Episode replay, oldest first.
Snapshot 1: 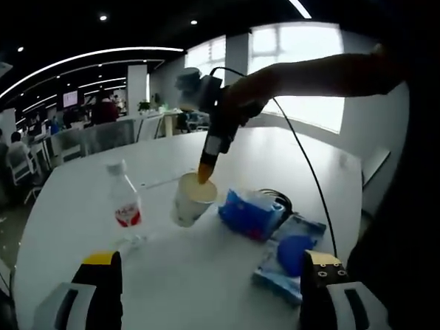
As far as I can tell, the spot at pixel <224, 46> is 294 cm from the camera.
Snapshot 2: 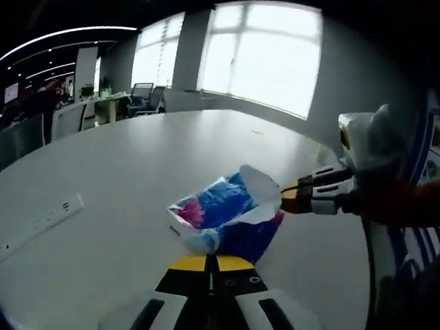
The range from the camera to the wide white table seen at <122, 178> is 31 cm.
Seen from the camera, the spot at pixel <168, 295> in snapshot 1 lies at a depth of 18 cm.
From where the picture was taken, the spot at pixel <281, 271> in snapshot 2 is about 18 cm away.
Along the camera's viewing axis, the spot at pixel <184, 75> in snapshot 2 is 252 cm out.
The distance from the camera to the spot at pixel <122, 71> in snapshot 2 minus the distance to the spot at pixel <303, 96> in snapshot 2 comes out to 179 cm.
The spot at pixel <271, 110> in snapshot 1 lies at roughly 268 cm from the camera.
